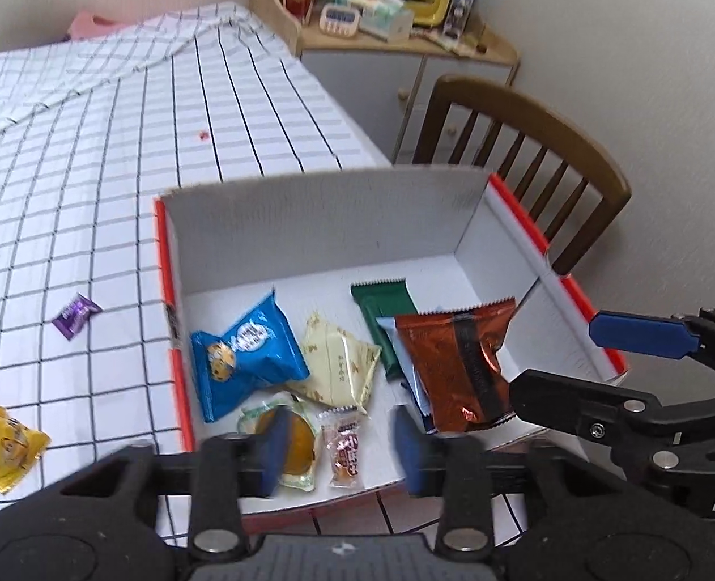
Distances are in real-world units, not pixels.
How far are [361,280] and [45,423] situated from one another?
299mm

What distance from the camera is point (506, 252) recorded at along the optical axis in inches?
14.01

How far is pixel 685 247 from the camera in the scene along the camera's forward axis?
68.8 centimetres

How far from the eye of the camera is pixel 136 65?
609 mm

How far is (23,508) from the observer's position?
51mm

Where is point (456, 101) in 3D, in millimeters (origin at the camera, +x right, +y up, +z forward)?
(205, 390, 798)

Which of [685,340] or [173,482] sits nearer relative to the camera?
[173,482]

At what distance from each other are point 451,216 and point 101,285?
0.33 meters

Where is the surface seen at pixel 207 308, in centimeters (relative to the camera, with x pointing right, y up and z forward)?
(-12.5, -1.4, 33.8)

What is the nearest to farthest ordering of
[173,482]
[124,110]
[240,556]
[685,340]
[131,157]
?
1. [240,556]
2. [173,482]
3. [685,340]
4. [131,157]
5. [124,110]

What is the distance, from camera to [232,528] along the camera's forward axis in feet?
0.20

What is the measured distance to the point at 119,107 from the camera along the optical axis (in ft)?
1.71

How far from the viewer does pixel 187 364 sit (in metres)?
0.23

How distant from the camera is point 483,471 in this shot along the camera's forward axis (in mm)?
81

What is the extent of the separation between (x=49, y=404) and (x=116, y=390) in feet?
0.20

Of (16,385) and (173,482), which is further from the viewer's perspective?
(16,385)

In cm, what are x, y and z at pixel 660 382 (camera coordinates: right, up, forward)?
(68.9, -19.6, 76.2)

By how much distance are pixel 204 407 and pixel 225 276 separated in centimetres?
11.4

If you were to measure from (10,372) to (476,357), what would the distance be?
1.197ft

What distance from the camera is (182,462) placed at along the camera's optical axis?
0.09 m

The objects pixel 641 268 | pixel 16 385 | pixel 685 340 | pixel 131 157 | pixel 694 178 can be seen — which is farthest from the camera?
pixel 641 268

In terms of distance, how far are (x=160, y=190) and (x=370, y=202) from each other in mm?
243

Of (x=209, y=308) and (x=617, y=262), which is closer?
(x=209, y=308)
